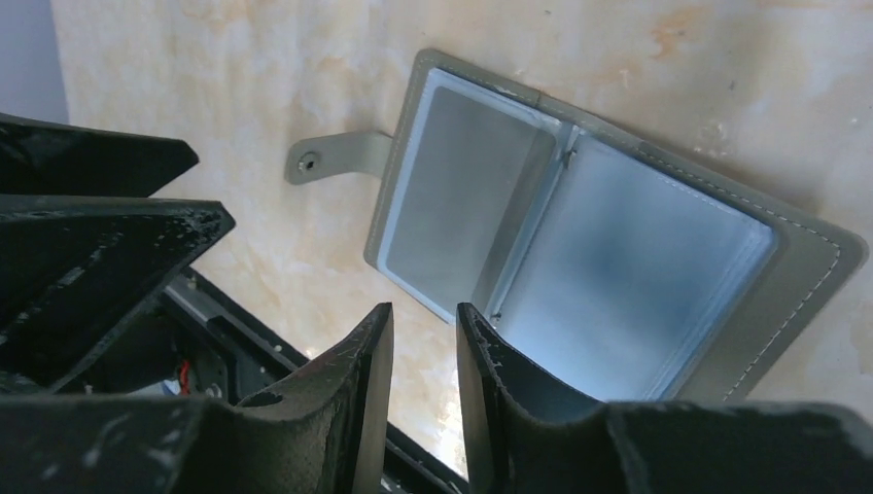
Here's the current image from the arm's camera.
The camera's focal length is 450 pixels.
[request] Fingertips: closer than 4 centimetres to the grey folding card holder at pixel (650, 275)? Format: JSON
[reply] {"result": false}
